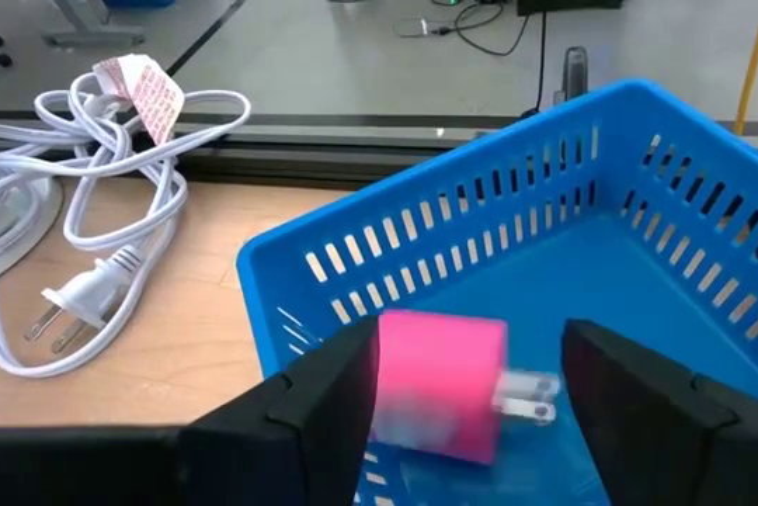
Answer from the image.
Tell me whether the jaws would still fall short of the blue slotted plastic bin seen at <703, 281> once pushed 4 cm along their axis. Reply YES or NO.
YES
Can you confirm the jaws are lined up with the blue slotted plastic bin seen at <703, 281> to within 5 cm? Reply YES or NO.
NO
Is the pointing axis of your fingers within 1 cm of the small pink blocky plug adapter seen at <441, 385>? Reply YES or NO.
NO
